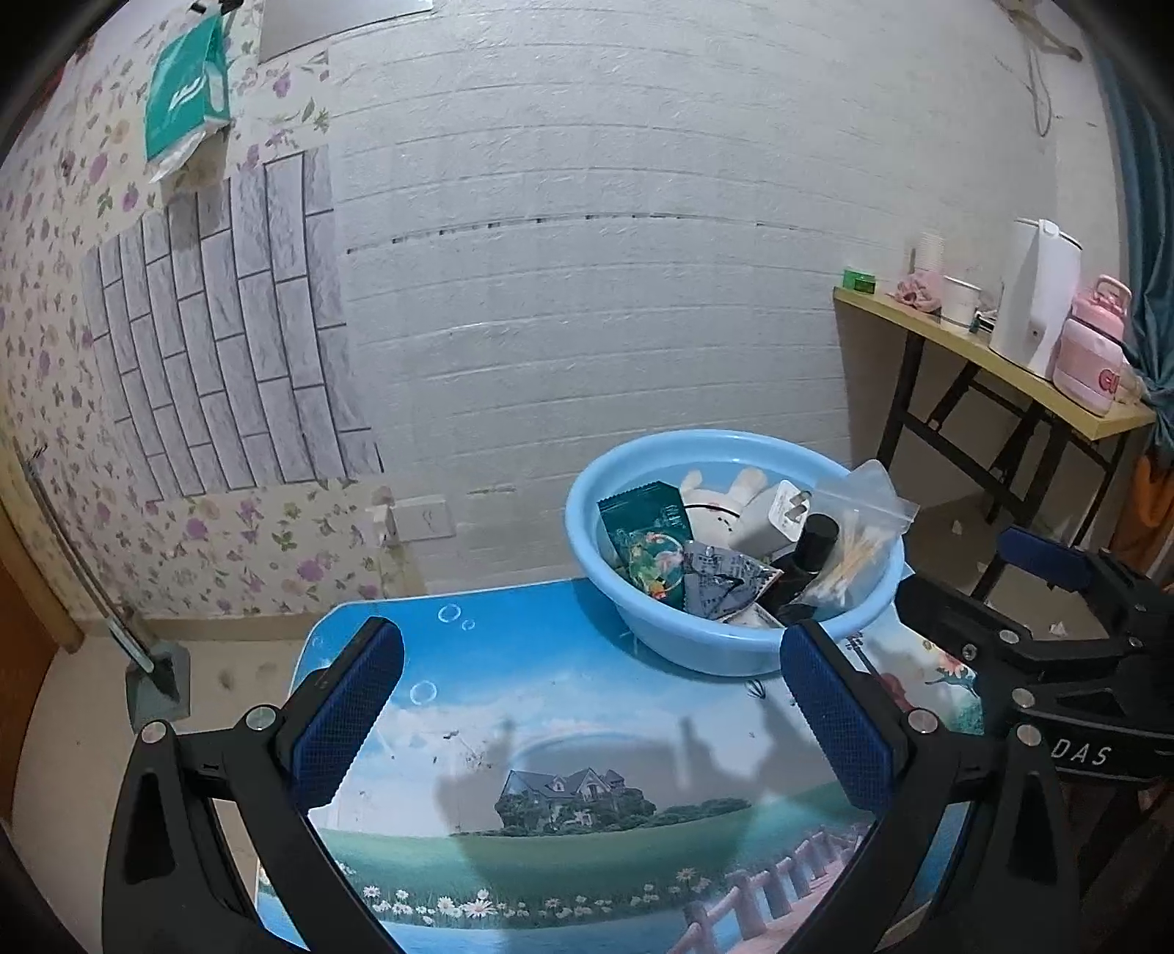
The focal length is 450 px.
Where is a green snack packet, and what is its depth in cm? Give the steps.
Position in the image: (646, 521)
Edges: (620, 560), (691, 537)
Size in the image = sqrt((691 - 620)**2 + (560 - 537)**2) = 75 px
Physical size ~ 4.7 cm
Depth = focal length * physical size / size in the image = 450 * 4.7 / 75 = 28.2 cm
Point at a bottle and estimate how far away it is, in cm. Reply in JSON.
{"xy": [805, 561], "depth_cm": 25.5}
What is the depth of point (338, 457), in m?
0.728
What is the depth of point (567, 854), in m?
0.193
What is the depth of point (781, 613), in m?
0.270
